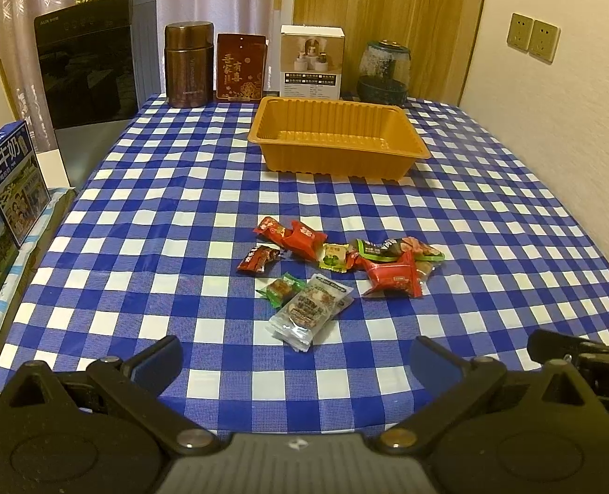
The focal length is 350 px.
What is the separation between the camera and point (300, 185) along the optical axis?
519mm

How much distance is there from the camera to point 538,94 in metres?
0.593

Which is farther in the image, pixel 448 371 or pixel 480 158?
pixel 480 158

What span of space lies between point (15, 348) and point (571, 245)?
80.0cm

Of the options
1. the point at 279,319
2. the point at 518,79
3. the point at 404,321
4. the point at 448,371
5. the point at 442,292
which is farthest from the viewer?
the point at 518,79

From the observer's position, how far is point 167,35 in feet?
2.006

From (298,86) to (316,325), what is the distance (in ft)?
1.921

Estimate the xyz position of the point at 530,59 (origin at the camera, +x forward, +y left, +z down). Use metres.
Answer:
(0.588, -0.521, -0.434)

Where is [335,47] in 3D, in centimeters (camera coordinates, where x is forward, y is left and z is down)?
(64.8, -6.8, -42.2)

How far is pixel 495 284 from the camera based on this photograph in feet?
1.282

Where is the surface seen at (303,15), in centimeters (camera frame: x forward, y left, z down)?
(70.8, -0.1, -56.2)

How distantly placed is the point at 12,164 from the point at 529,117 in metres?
1.288

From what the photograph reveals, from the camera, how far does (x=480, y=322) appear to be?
13.63 inches

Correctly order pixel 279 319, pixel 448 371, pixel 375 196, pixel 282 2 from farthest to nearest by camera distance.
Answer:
pixel 282 2 → pixel 375 196 → pixel 279 319 → pixel 448 371

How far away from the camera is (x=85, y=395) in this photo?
0.074m

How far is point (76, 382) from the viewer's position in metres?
0.075

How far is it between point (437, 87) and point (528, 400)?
39.74 inches

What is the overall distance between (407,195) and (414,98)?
53.5 cm

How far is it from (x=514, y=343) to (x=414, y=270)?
0.478 feet

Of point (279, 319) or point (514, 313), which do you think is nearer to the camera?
point (279, 319)

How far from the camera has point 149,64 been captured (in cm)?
92.6

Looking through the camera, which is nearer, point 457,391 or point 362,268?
point 457,391

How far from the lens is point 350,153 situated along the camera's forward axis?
505 millimetres
